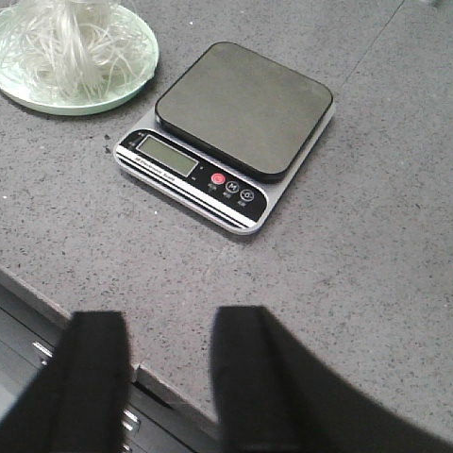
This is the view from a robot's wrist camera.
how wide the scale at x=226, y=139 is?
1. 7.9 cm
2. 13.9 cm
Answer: 2
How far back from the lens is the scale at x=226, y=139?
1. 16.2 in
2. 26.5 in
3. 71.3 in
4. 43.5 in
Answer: 1
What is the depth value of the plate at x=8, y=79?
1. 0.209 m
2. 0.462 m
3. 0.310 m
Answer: 2
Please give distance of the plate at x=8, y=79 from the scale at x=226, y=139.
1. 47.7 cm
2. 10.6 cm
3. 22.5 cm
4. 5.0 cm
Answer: 3
